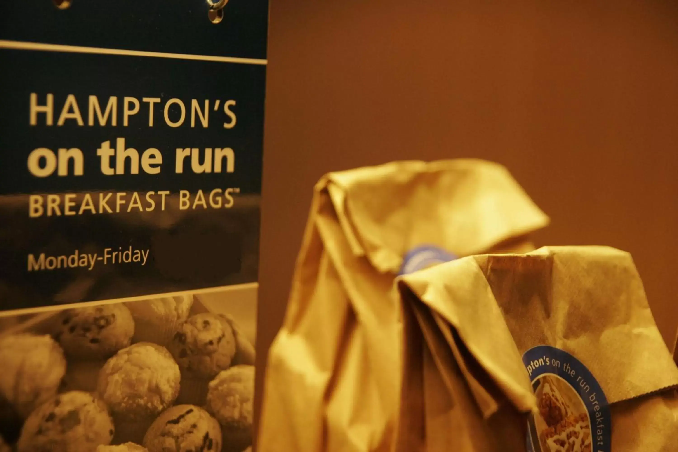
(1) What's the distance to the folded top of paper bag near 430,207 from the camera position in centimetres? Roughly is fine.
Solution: 80 centimetres
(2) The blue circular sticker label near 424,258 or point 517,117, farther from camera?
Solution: point 517,117
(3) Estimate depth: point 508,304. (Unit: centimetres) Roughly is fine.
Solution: 65 centimetres
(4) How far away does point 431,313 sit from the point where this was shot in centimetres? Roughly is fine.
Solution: 61 centimetres
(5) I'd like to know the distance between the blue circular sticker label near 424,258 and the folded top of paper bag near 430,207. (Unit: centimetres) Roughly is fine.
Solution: 5 centimetres
